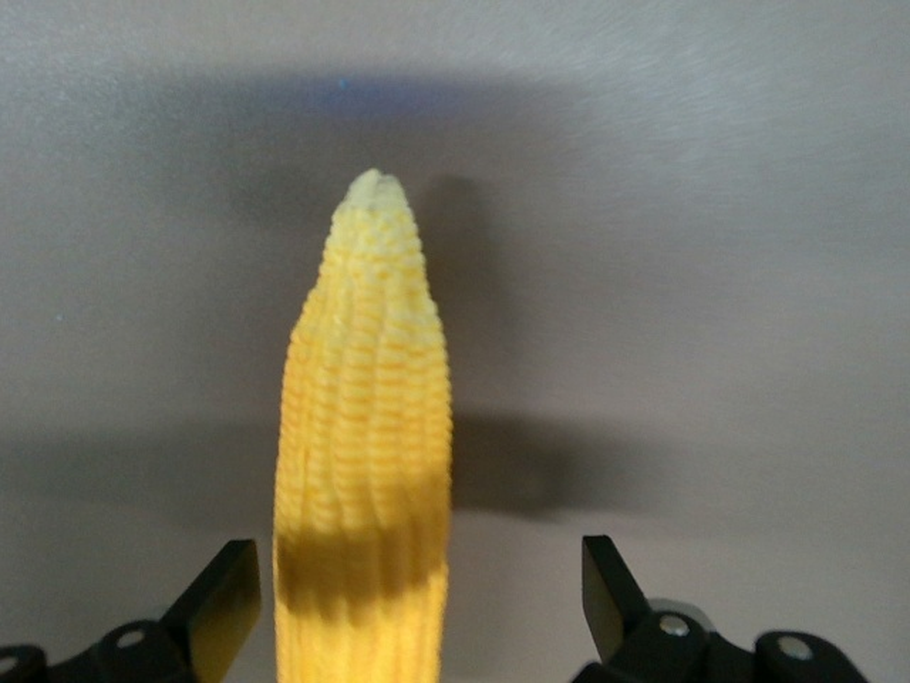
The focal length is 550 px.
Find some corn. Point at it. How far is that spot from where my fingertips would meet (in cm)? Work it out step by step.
Where the fingertips would meet: pixel (422, 544), depth ≈ 16.4 cm
Corn: pixel (364, 444), depth ≈ 12.4 cm
Ahead = object depth − fingertip depth = 12.4 − 16.4 = -4.0 cm
Right of the fingertips ≈ -1.0 cm
Down from the fingertips ≈ -3.7 cm
Distance = √(ahead² + right² + down²) = √((-4.0)² + (-1.0)² + (-3.7)²) = 5.5 cm
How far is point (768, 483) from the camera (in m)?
0.170
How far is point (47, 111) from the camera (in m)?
0.143
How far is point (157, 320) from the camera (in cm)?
16.2
